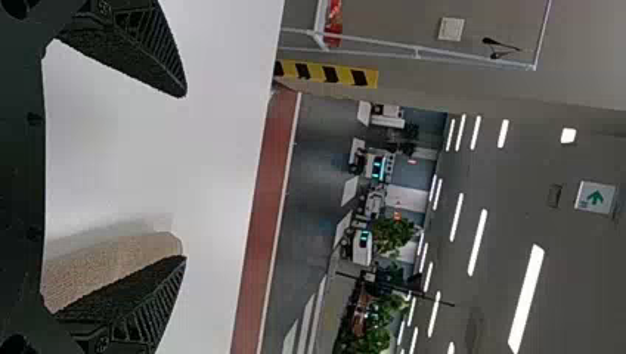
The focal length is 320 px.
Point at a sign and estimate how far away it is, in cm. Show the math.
Pixel: (597, 195)
Endpoints: (593, 211), (598, 183)
Span in the image = sqrt((598 - 593)^2 + (211 - 183)^2) = 28 px
Physical span: about 21.7 cm
Depth = focal length * physical span / span in the image = 320 * 21.7 / 28 = 248.0 cm
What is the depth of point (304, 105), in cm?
332.1
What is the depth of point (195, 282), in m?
0.436
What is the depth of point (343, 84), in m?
2.161
